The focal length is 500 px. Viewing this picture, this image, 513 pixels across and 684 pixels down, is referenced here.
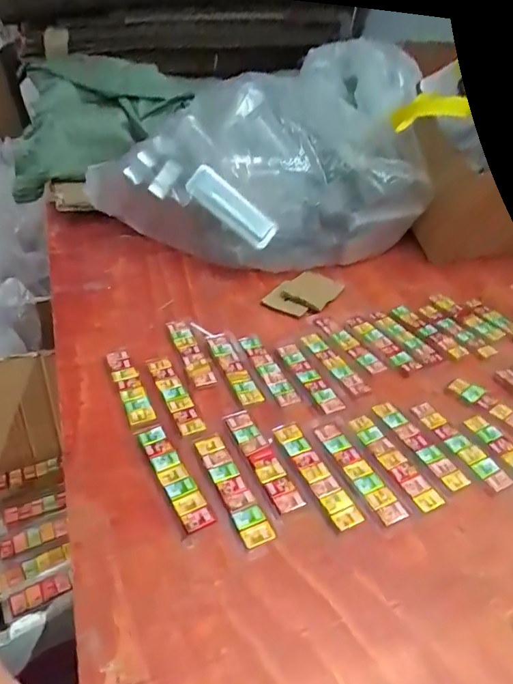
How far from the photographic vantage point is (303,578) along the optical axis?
1.273ft

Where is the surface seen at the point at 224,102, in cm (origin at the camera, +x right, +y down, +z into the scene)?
(-4.8, -36.6, 76.5)

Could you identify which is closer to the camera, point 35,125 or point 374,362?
point 374,362

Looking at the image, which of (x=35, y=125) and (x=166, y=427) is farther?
(x=35, y=125)

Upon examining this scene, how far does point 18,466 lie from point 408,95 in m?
0.805

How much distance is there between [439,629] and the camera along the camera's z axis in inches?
14.46

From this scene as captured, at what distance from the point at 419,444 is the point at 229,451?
19.0 centimetres

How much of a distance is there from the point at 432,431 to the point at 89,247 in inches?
24.75

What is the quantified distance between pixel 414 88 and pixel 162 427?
0.620m

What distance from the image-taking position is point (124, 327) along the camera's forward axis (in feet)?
2.106

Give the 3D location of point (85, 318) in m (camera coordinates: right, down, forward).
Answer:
(-0.223, -0.031, 0.655)

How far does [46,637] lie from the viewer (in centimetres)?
41.1

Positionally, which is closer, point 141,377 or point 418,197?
point 141,377

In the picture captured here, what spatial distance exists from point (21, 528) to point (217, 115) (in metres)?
0.679

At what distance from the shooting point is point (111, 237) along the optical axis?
0.859 metres

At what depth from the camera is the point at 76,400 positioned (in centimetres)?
52.5

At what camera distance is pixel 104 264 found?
0.827 meters

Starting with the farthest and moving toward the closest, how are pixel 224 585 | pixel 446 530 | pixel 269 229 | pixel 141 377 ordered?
pixel 269 229 > pixel 141 377 > pixel 446 530 > pixel 224 585

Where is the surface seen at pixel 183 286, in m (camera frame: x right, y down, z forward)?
(-0.107, -0.081, 0.729)

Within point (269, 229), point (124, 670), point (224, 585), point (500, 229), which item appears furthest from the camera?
point (500, 229)

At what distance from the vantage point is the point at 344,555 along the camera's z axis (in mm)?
405

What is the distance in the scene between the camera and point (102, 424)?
0.497 meters

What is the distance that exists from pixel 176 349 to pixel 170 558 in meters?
0.258
